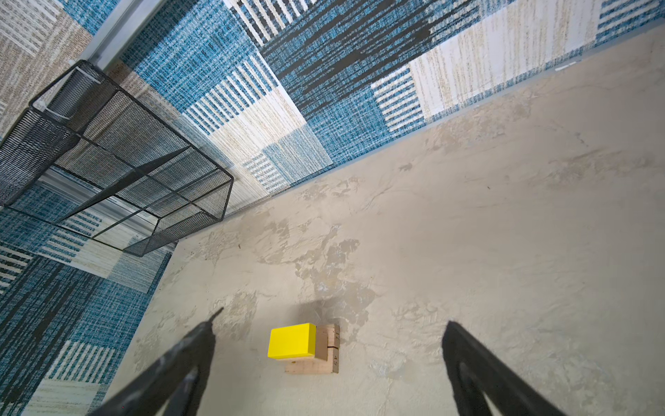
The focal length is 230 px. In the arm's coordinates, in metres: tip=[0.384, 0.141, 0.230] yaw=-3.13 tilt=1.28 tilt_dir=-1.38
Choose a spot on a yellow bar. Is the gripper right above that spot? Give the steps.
Yellow bar: pixel (292, 340)
Where the gripper would land: (441, 399)
Gap right in the image ≈ -0.140 m
Gap up in the image ≈ 0.057 m
Image right, in the arm's axes = (cos(yaw), sin(yaw)) = (cos(-3.13), sin(-3.13)) = (-1.000, -0.012)
Image up, in the arm's axes = (-sin(yaw), cos(yaw)) = (0.012, -1.000)
Move = gap right * image right + gap up * image up = -0.140 * (-1.000, -0.012) + 0.057 * (0.012, -1.000) = (0.141, -0.055) m
Target = tip + move = (0.384, 0.141) + (0.141, -0.055) = (0.525, 0.086) m
Distance to move = sqrt(0.141^2 + (-0.055)^2) = 0.151 m
Lined up (within 0.02 m)? 0.151 >= 0.02, so no
